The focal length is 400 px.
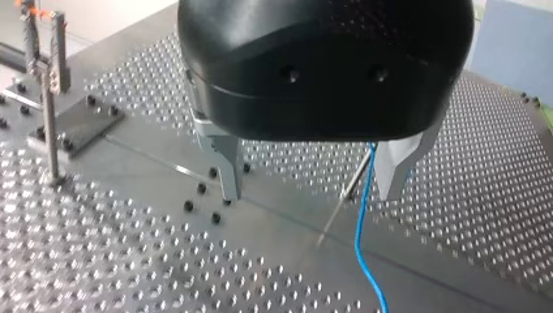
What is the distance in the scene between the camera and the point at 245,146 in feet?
1.66

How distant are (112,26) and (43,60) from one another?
1595mm

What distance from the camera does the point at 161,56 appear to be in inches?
23.97

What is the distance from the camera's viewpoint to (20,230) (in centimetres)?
33.4

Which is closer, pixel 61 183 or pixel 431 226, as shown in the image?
pixel 61 183

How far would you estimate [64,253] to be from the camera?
1.092ft

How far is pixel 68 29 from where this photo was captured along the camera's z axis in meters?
1.78

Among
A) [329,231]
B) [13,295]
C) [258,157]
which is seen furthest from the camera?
[258,157]

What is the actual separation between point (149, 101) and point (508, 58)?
3.716 feet

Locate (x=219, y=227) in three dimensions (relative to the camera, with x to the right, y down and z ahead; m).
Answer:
(-0.060, 0.062, 0.397)

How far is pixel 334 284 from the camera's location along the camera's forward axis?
1.262ft

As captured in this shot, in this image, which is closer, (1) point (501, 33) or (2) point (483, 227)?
(2) point (483, 227)

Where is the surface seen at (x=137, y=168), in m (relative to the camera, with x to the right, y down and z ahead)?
(-0.152, 0.004, 0.424)

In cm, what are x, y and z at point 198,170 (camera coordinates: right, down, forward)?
(-9.2, 0.6, 45.0)

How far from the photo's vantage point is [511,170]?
0.67 metres

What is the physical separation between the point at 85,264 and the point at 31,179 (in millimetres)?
109

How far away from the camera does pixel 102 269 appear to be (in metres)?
0.33

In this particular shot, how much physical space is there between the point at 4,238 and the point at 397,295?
0.36 metres

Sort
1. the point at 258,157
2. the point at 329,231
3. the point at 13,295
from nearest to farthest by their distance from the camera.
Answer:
1. the point at 13,295
2. the point at 329,231
3. the point at 258,157

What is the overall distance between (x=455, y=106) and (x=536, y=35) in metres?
0.67

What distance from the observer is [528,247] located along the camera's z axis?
0.52 m

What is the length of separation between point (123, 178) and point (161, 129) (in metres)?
0.09

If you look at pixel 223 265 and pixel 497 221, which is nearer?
pixel 223 265
